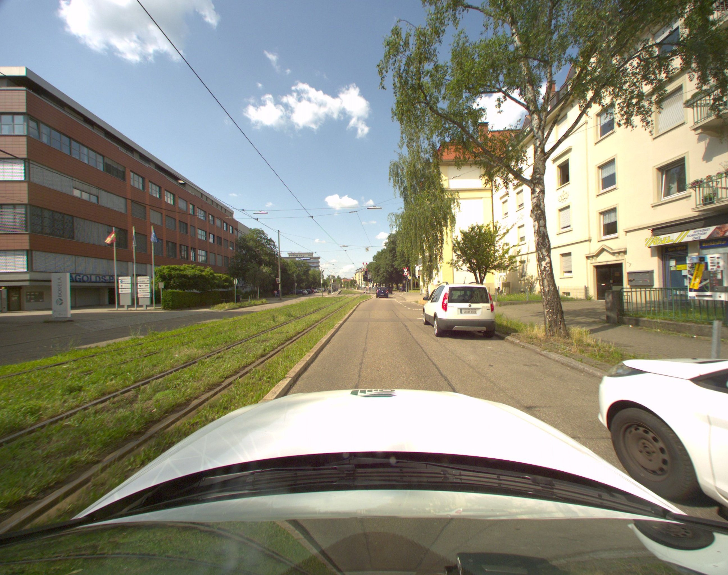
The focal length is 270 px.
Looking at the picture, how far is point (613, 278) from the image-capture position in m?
16.0

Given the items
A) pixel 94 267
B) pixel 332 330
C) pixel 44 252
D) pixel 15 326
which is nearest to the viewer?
pixel 332 330

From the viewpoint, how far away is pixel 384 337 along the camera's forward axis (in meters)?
8.05

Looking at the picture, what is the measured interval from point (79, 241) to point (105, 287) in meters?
6.79

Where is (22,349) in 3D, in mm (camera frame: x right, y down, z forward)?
(-11415, 2056, 8960)

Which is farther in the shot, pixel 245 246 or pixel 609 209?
pixel 245 246

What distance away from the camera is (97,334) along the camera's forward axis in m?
11.6

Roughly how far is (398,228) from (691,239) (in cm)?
1603

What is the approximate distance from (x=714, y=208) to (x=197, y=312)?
29.9 m

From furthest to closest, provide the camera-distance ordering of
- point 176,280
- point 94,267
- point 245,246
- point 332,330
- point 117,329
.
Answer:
point 245,246 > point 94,267 > point 176,280 > point 117,329 > point 332,330

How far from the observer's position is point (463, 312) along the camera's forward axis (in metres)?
7.71

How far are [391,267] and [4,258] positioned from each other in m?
63.7

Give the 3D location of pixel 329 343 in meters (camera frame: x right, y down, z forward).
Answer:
(-1.07, 1.54, 7.42)

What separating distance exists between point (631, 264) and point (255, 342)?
735 inches

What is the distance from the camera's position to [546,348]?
621cm

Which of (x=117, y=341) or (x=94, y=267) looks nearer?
(x=117, y=341)

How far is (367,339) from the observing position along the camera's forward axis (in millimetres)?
7910

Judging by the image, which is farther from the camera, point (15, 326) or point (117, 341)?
point (15, 326)

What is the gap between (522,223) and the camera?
25.0 m

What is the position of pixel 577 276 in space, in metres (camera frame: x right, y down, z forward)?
(14.07, -0.61, 18.41)

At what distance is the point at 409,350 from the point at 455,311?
2098 millimetres

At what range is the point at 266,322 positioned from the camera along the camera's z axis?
38.1ft

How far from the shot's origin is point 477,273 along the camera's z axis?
24.7 metres
